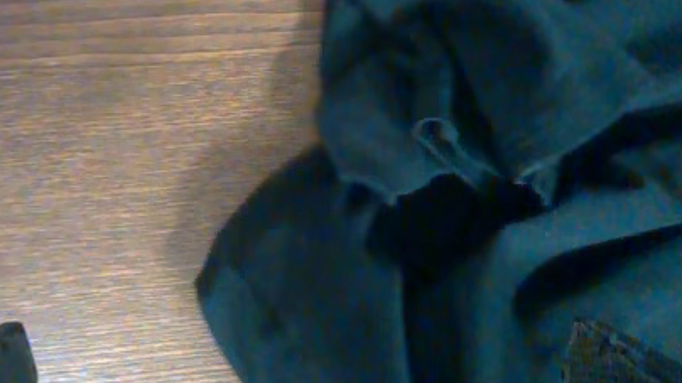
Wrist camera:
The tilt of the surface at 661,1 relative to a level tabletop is 0°.
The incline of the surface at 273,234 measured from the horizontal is 43°.
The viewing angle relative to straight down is 7°.
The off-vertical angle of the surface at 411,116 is 34°.
